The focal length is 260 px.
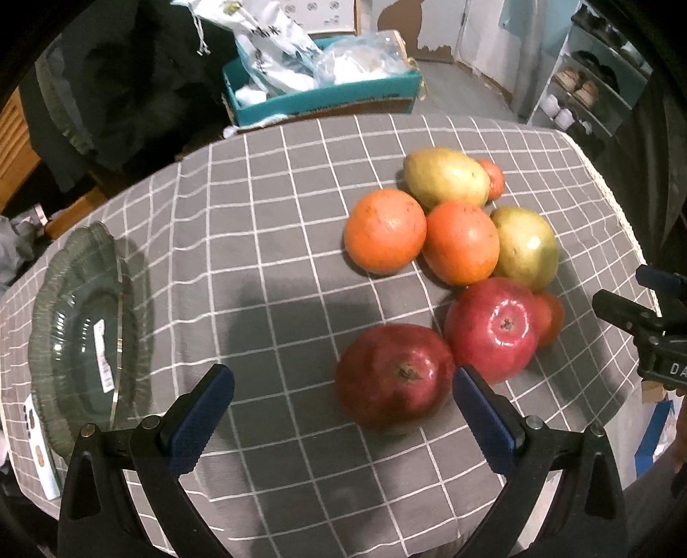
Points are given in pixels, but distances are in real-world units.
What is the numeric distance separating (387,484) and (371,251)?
0.516 feet

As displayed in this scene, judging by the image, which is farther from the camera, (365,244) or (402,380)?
(365,244)

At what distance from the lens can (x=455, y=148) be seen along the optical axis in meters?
0.256

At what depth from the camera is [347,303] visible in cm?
19.6

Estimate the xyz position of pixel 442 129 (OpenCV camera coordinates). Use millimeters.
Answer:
(119, -190, 254)

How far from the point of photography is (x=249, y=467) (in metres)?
0.135

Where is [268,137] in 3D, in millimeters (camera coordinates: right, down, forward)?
(-78, -161, 239)

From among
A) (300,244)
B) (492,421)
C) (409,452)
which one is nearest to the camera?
(492,421)

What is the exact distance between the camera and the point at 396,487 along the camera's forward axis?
0.451 ft

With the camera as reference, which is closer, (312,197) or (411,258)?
(411,258)

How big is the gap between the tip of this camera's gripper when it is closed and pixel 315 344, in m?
0.054

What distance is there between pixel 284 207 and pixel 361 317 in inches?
4.57

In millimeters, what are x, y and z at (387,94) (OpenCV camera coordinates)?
(85, -358, 382)

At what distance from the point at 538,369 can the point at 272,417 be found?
21.6 cm

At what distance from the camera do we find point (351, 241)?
17.4 cm

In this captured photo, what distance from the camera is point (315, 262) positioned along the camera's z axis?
0.675 ft

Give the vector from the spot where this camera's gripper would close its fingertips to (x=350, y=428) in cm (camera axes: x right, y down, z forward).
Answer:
(0.6, 5.8, 2.9)

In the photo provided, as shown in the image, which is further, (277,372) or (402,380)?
(277,372)

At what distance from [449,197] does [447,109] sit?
3.549ft

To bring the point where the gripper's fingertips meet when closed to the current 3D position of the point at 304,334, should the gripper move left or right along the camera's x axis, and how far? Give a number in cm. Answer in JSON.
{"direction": "left", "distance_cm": 2.6}

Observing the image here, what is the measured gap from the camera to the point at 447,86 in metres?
0.994

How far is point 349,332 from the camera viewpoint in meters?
0.188

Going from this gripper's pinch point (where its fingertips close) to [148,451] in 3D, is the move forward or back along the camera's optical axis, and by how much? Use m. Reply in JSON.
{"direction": "back", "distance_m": 0.083}

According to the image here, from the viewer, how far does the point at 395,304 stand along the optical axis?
7.82 inches

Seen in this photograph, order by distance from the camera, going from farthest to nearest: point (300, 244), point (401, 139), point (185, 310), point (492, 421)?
point (401, 139) → point (300, 244) → point (185, 310) → point (492, 421)

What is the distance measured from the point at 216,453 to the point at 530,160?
0.465 meters

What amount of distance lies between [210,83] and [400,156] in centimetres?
43.7
